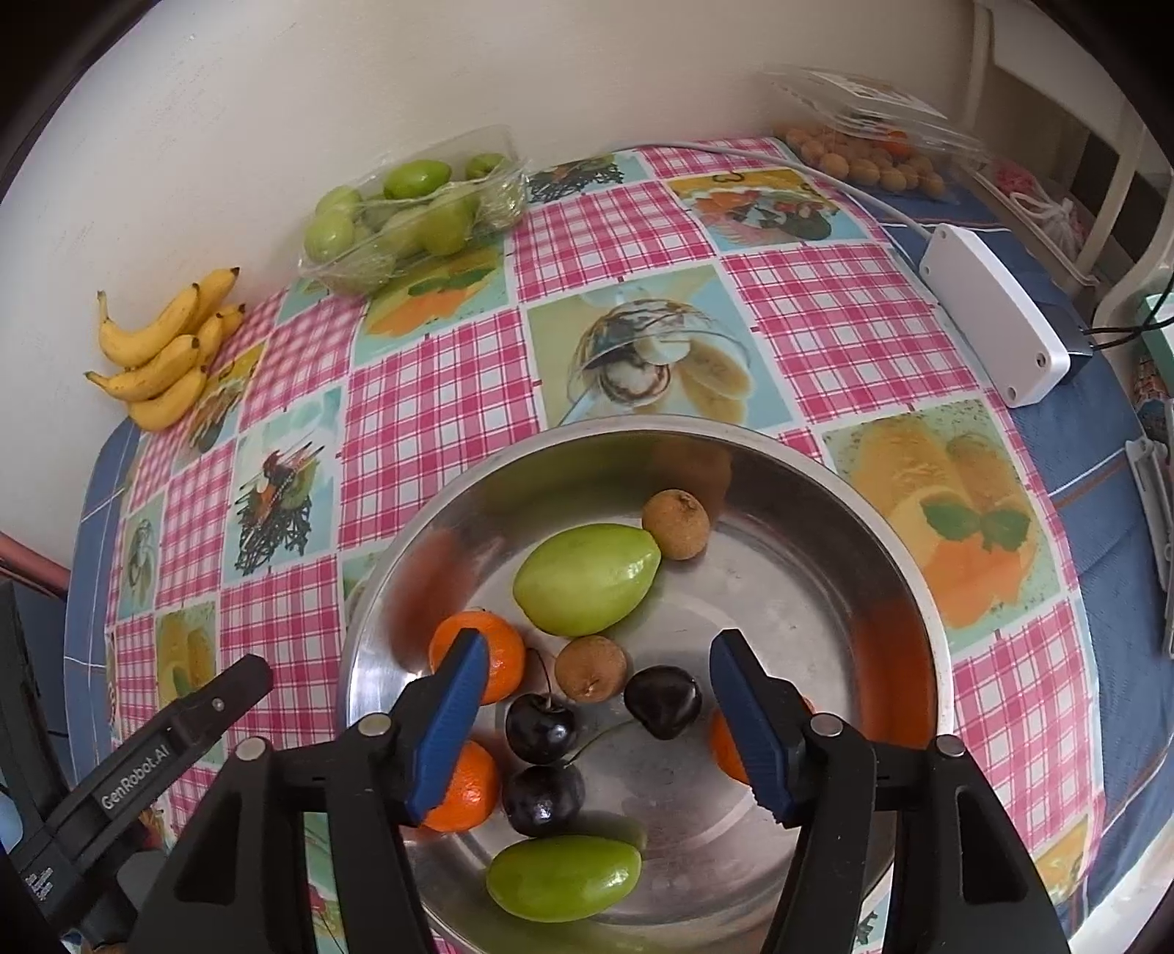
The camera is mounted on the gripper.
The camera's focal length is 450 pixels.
Q1. The firm brown fruit at <674, 518> is how far from the camera? [mm]
A1. 166

Q2. How far from the camera would you say the steel bowl is? [mm]
A2. 167

Q3. I'd like to know the width of the firm brown fruit at <674, 518>. [mm]
A3. 22

